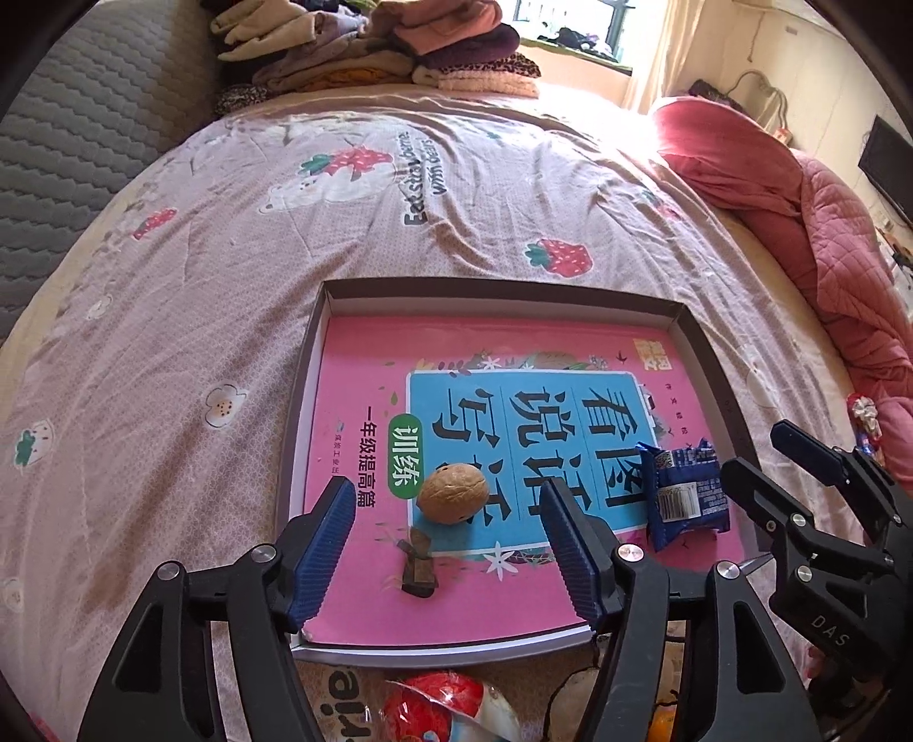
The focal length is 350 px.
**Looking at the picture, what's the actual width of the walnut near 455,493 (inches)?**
About 1.3 inches.

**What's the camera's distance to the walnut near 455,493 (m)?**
About 0.159 metres.

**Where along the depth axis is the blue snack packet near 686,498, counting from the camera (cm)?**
About 16.6 centimetres.

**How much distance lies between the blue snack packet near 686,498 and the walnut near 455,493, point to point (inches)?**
About 5.4 inches.

